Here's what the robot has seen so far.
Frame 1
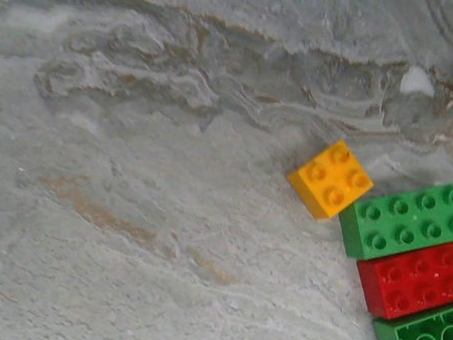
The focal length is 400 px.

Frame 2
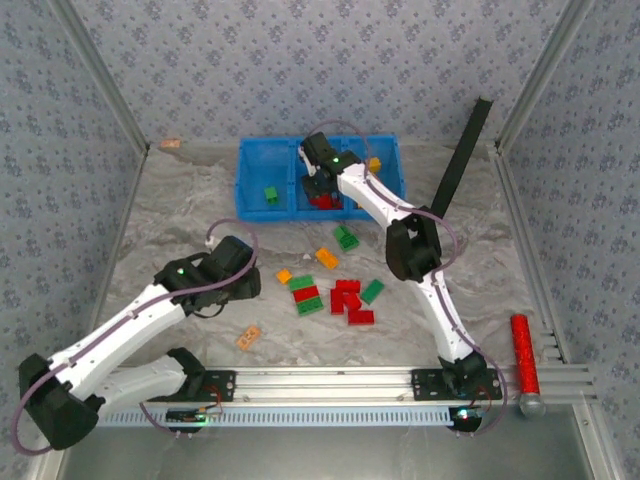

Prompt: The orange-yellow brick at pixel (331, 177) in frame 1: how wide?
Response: approximately 35 millimeters

